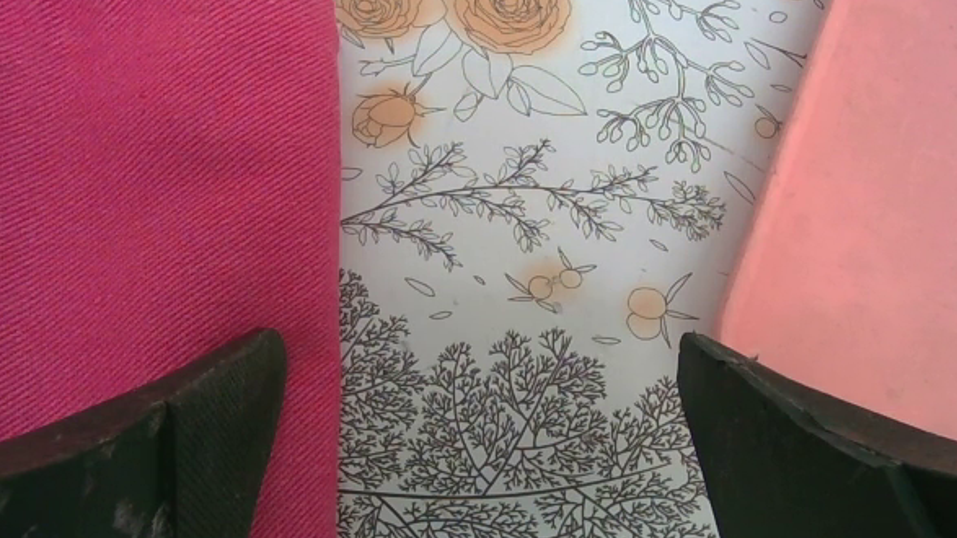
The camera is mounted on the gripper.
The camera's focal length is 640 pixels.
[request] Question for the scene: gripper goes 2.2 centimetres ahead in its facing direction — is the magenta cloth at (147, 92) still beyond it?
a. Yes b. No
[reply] a. Yes
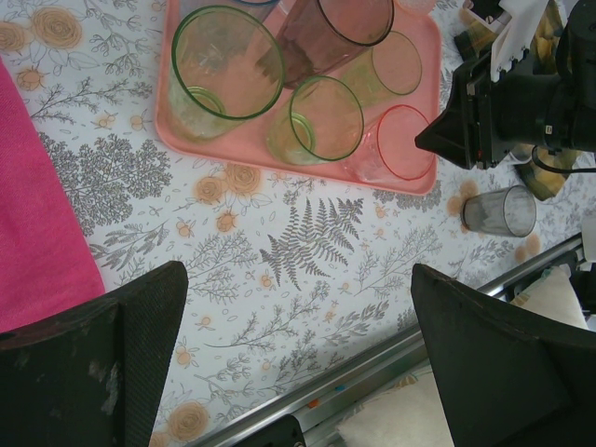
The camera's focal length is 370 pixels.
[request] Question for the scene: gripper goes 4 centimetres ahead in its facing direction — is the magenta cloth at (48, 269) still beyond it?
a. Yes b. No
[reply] a. Yes
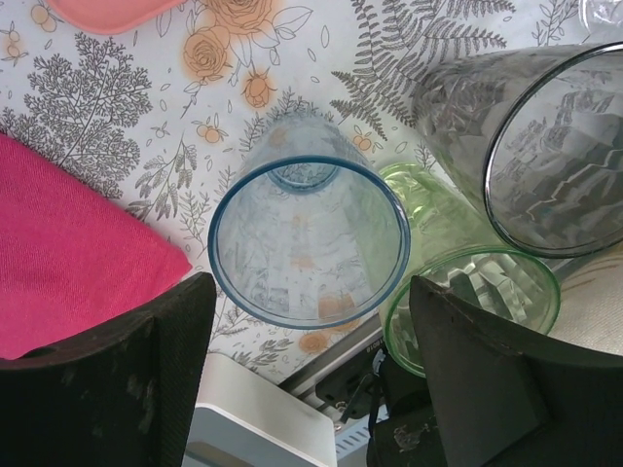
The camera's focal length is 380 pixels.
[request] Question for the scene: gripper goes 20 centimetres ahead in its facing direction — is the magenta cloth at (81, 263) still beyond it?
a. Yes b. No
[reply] b. No
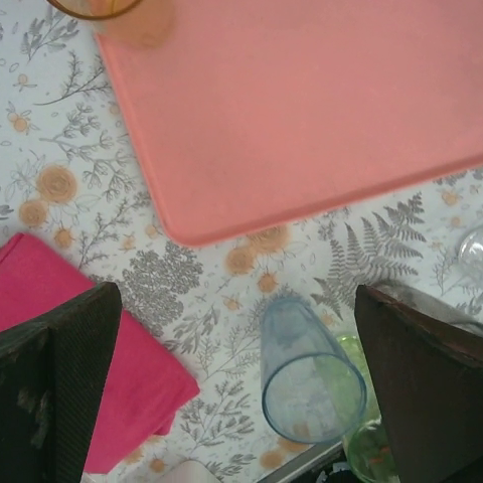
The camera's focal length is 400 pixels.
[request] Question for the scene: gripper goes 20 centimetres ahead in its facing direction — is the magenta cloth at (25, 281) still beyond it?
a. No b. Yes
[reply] a. No
